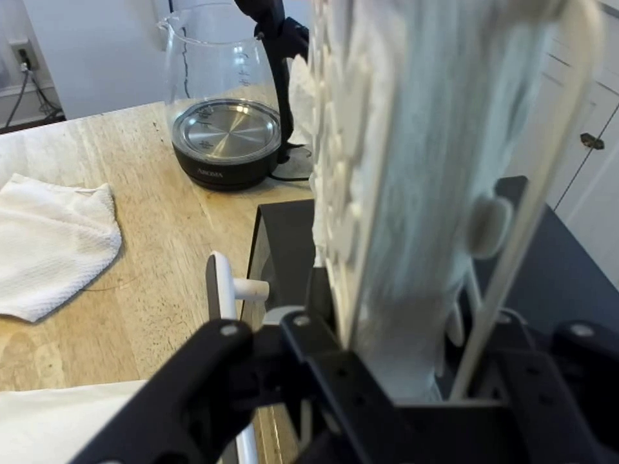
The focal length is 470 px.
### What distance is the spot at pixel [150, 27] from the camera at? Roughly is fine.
1.5 m

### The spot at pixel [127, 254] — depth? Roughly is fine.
0.5 m

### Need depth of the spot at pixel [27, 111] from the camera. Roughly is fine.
2.1 m

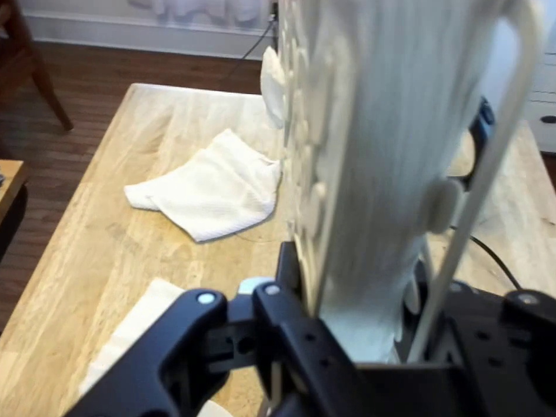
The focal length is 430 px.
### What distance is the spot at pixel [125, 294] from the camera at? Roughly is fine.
0.6 m

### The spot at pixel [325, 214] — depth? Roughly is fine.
0.1 m

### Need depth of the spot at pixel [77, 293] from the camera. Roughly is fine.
0.6 m

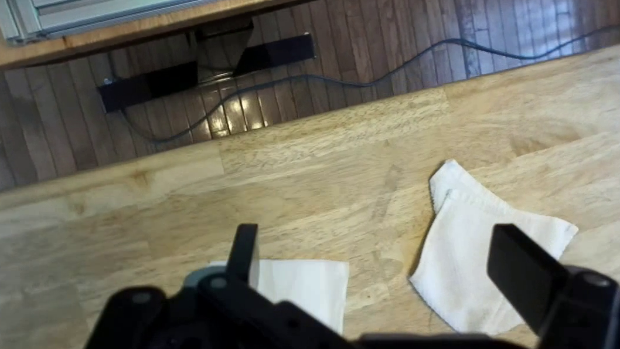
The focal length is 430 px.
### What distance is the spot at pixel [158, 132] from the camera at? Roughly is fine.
1.3 m

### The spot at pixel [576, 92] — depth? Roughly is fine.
0.6 m

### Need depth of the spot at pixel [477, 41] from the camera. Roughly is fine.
1.6 m

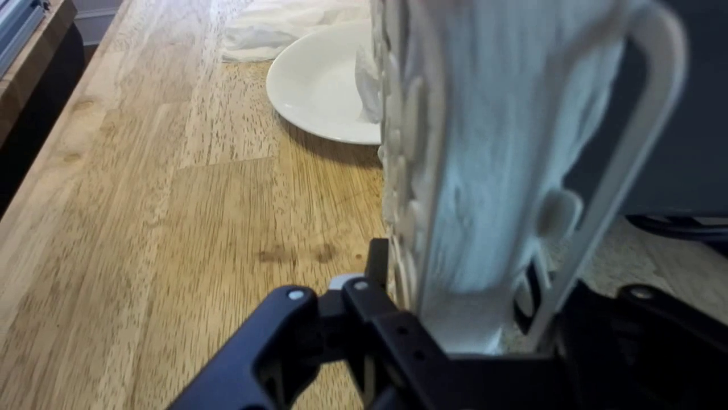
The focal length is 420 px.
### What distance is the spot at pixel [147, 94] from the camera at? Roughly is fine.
0.3 m

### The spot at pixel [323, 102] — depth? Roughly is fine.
0.3 m

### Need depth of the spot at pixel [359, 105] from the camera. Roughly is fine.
0.3 m

